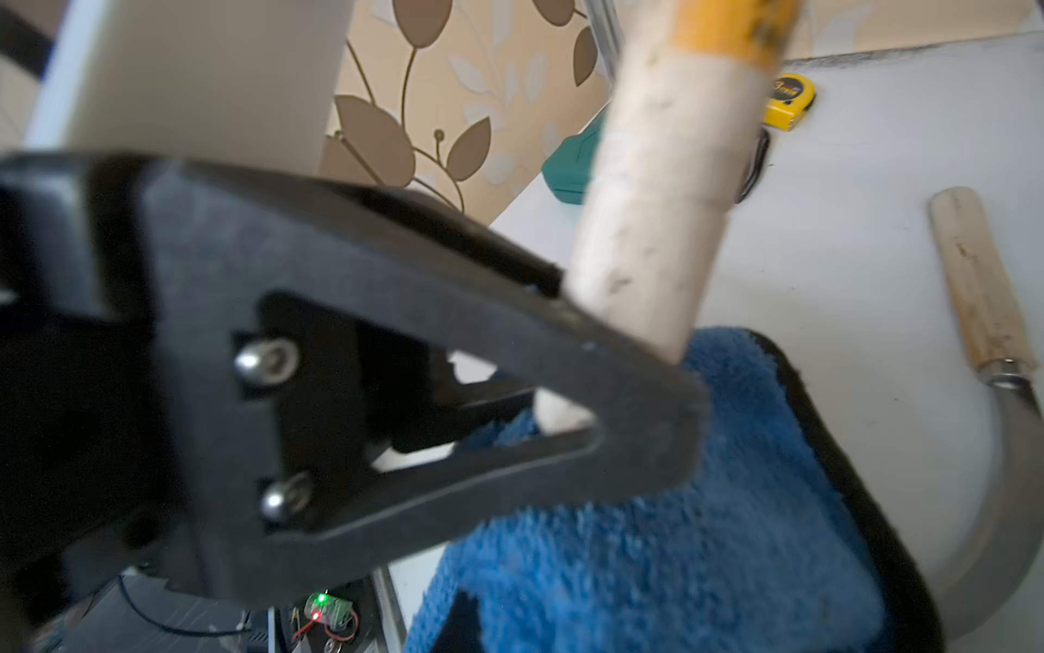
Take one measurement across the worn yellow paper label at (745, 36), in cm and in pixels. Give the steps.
True size: about 1.6 cm
Edge pixels: (673, 36), (788, 36)
Size in pixels = 788 - 673 = 115 px
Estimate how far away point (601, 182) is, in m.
0.056
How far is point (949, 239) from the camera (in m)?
0.250
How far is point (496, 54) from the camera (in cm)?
58.4
